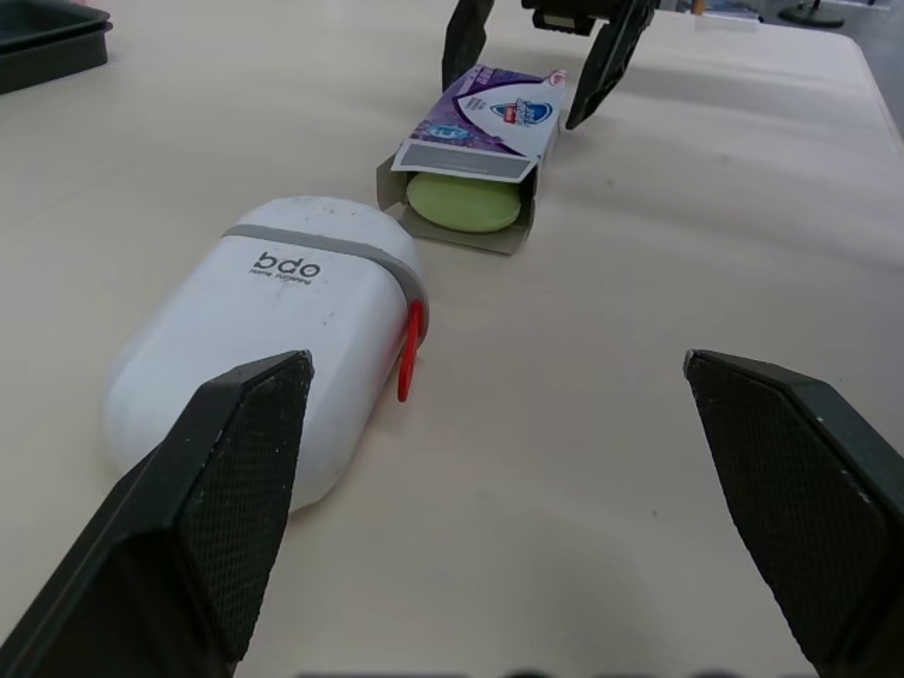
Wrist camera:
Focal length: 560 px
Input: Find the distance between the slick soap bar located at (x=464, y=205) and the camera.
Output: That's 0.244 metres.
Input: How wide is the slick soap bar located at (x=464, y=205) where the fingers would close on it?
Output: The slick soap bar located at (x=464, y=205): about 0.023 metres.
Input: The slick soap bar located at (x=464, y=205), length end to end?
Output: My estimate is 0.050 metres.
